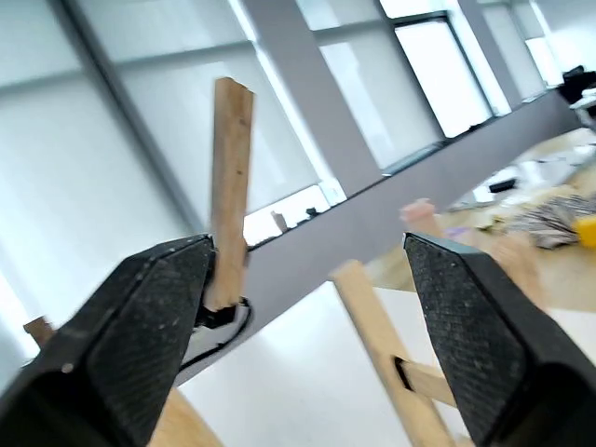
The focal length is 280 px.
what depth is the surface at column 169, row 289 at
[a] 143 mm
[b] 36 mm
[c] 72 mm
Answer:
[c]
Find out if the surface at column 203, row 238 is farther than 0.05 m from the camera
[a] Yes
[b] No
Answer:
[a]
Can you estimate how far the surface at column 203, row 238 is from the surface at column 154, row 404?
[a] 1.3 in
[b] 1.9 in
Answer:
[b]
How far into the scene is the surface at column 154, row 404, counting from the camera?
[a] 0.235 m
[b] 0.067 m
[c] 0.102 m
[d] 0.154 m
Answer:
[b]
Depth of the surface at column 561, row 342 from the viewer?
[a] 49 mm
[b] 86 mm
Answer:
[a]
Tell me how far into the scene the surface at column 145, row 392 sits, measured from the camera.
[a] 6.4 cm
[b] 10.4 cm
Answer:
[a]
